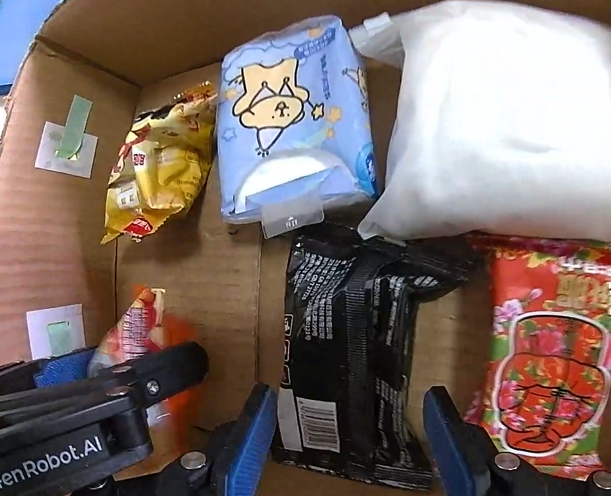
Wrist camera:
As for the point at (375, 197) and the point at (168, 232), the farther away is the point at (168, 232).
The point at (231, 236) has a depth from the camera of 7.0 inches.
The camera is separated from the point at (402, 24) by 4.5 inches.
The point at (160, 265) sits 7.7 inches from the camera.
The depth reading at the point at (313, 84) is 5.4 inches.
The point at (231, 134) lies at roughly 6.0 inches from the camera.
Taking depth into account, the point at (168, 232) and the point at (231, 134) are 3.0 inches apart.
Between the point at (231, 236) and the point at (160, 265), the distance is 2.1 inches.
